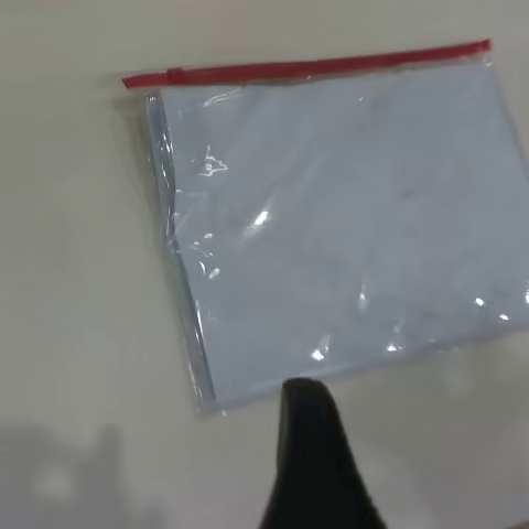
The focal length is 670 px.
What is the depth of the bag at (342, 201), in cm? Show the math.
Physical span ≈ 21.8 cm
Edge pixels: (311, 61), (379, 362)
Apparent span = √((379 − 311)² + (362 − 61)²) = 309 px
Depth = focal length × physical span ÷ apparent span = 670 × 21.8 ÷ 309 = 47.3 cm
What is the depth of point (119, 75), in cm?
45.3
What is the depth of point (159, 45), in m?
0.465
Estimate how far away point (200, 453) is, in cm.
40.9
